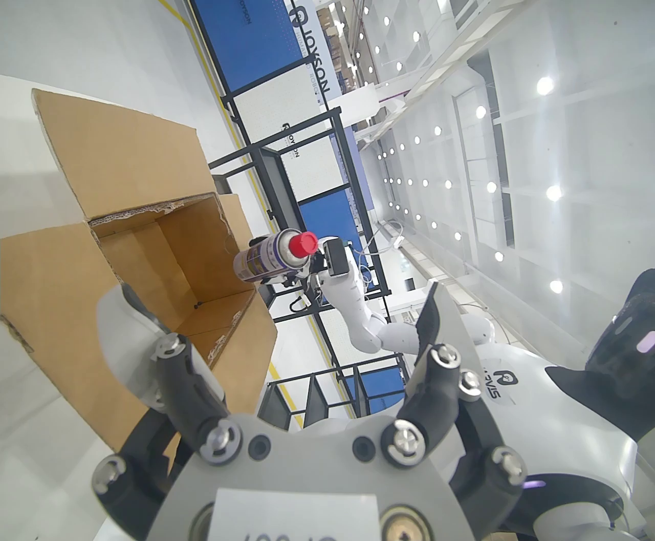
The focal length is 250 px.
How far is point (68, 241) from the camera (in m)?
0.199
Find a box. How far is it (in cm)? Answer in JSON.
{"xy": [157, 228], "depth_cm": 52.2}
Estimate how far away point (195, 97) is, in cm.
220.9
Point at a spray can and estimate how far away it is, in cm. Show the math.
Position in the image: (285, 250)
Edge pixels: (270, 235), (281, 273)
Size in pixels = √((281 - 270)² + (273 - 235)²) = 40 px
Real size ≈ 6.1 cm
Depth = focal length × real size / size in pixels = 250 × 6.1 / 40 = 38.1 cm
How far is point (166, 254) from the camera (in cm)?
52.8
